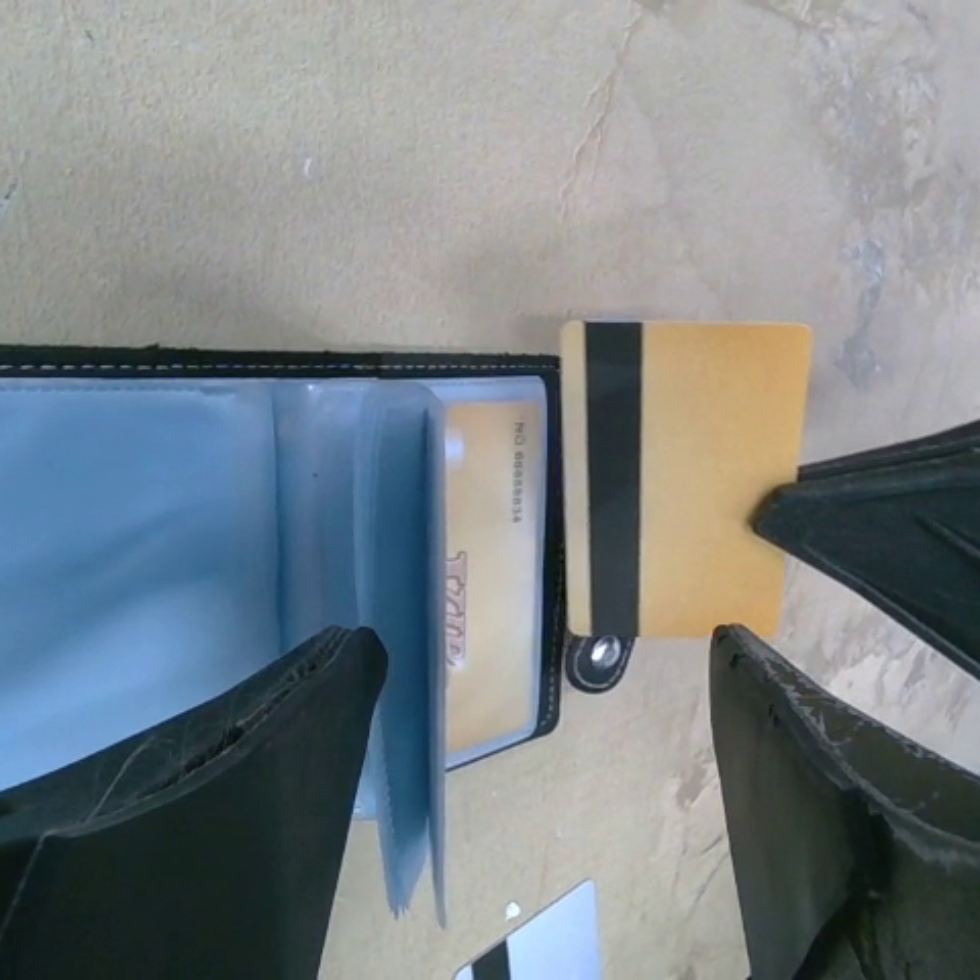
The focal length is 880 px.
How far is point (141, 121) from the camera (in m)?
0.153
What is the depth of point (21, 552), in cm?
14.2
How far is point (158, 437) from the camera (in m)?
0.154
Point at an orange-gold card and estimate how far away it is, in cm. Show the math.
Pixel: (682, 393)
Opposite edges: (564, 478), (793, 478)
Size in pixels = 793 - 564 = 229 px
Physical size ~ 5.2 cm
Distance = focal length * physical size / size in pixels = 880 * 5.2 / 229 = 20.0 cm
